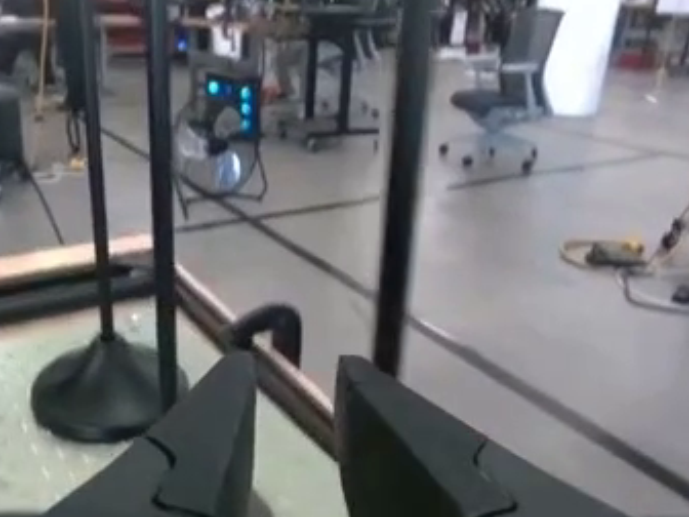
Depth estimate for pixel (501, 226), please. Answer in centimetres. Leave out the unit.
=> 348.6
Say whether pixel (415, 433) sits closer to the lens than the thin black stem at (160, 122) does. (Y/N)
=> Y
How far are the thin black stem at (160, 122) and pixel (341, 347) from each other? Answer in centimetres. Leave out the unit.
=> 218.7
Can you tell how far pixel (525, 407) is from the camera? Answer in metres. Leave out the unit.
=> 2.066
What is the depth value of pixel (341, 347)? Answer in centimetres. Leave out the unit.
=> 232.4
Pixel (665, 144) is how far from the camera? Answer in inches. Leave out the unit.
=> 203.8
